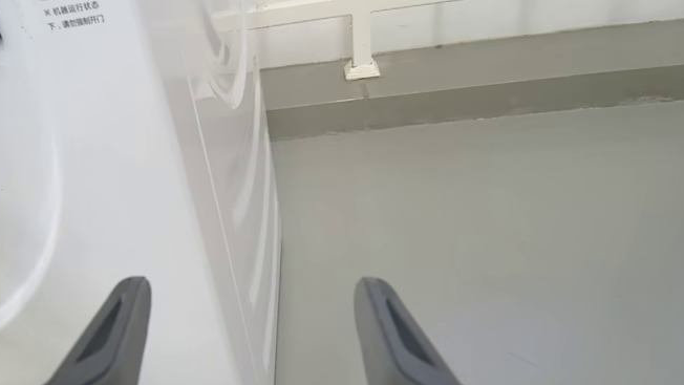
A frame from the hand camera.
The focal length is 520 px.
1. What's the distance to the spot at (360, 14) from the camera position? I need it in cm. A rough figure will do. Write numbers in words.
one hundred one centimetres
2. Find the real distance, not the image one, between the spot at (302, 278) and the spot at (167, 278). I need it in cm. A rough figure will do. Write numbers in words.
forty centimetres
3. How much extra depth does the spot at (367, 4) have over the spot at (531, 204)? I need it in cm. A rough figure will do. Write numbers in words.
twenty centimetres
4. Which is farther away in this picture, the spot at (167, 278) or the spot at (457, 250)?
the spot at (457, 250)
